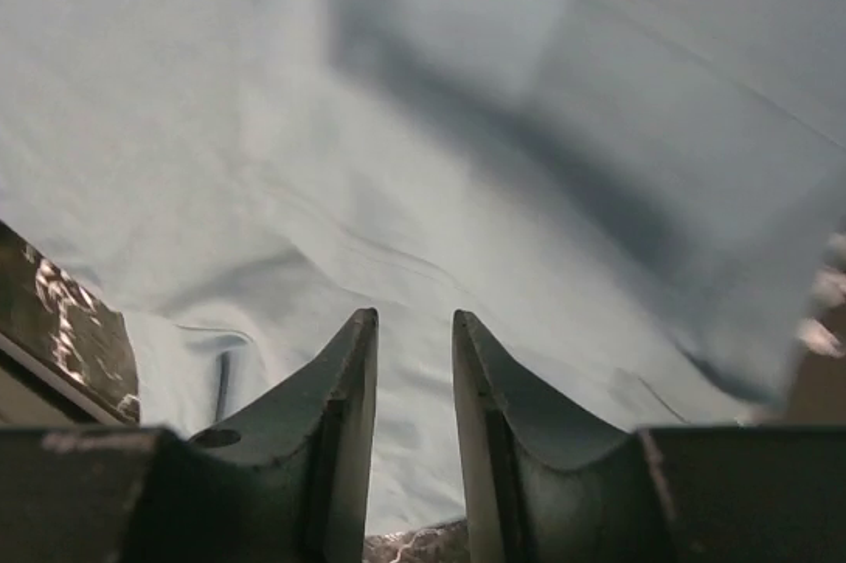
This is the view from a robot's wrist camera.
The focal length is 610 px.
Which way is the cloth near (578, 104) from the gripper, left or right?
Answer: right
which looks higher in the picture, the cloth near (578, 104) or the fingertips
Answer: the cloth near (578, 104)
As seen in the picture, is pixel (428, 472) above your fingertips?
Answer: no
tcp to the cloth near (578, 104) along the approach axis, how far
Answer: 0.094 m
